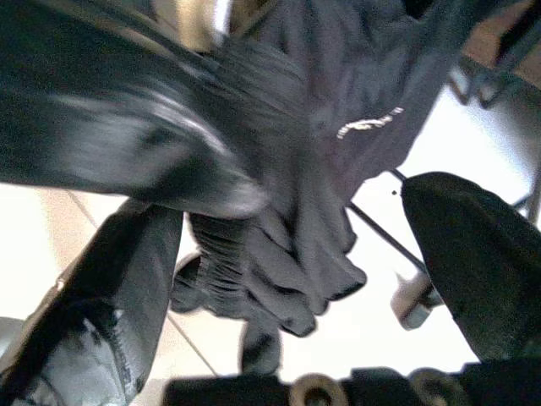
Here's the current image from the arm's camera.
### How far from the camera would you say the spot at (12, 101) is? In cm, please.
Approximately 7.7 centimetres

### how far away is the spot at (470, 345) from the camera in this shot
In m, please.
Approximately 0.075 metres

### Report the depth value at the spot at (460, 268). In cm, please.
Approximately 7.9 centimetres

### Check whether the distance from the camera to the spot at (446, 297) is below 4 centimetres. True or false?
False

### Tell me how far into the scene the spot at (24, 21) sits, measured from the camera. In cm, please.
Approximately 7.6 centimetres

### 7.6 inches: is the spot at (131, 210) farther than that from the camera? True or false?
False

